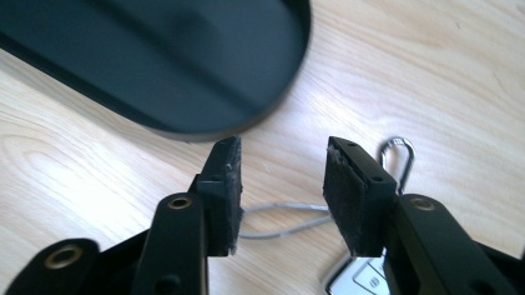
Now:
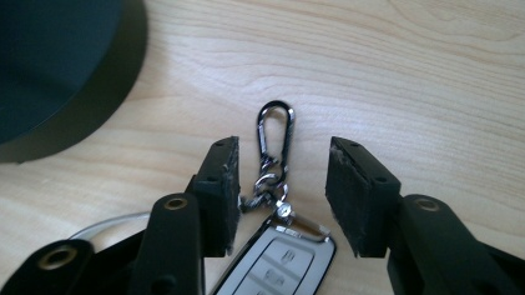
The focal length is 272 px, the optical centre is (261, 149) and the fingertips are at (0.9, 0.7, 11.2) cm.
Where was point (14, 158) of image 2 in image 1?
[186, 138]
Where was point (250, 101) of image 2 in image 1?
[375, 132]
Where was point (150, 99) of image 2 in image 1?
[298, 113]
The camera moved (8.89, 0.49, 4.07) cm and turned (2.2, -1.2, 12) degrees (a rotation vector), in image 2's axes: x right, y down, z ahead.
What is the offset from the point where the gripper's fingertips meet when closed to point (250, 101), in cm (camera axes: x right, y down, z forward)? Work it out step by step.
Match in image 1: (375, 132)
Lens distortion: small
With the camera's turn undone = (375, 132) rotated by (-2.2, 1.2, -12) degrees = (376, 118)
Shift in x = 376 - 250 = 126 px
Pixels from centre = 376 - 261 = 115 px
Depth = (focal length * move right - pixels from centre * move ahead) / shift = (272 * 8.89 - 115 * 4.07) / 126 = (2418.08 - 468.05) / 126 = 1950.03 / 126 = 15.5 cm
Right of the camera = (x - centre x) * depth / focal length = (250 - 261) * 15.5 / 272 = -0.6 cm
Down from the camera = (y - centre y) * depth / focal length = (101 - 149) * 15.5 / 272 = -2.7 cm
From the fingertips = (right, down, depth) - fingertips = (-0.6, -2.7, 15.5) - (0.9, 0.7, 11.2) = (-1.5, -3.4, 4.3) cm
If I closed now, would that point be between the fingertips? no
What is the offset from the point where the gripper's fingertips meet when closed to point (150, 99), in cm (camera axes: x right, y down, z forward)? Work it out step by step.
Match in image 1: (298, 113)
Lens distortion: small
With the camera's turn undone = (298, 113) rotated by (-2.2, 1.2, -12) degrees = (296, 116)
Shift in x = 296 - 150 = 146 px
Pixels from centre = 296 - 261 = 35 px
Depth = (focal length * move right - pixels from centre * move ahead) / shift = (272 * 8.89 - 35 * 4.07) / 146 = (2418.08 - 142.45) / 146 = 2275.63 / 146 = 15.6 cm
Right of the camera = (x - centre x) * depth / focal length = (150 - 261) * 15.6 / 272 = -6.4 cm
Down from the camera = (y - centre y) * depth / focal length = (99 - 149) * 15.6 / 272 = -2.9 cm
From the fingertips = (right, down, depth) - fingertips = (-6.4, -2.9, 15.6) - (0.9, 0.7, 11.2) = (-7.3, -3.6, 4.4) cm
If I closed now, would that point be between the fingertips? no
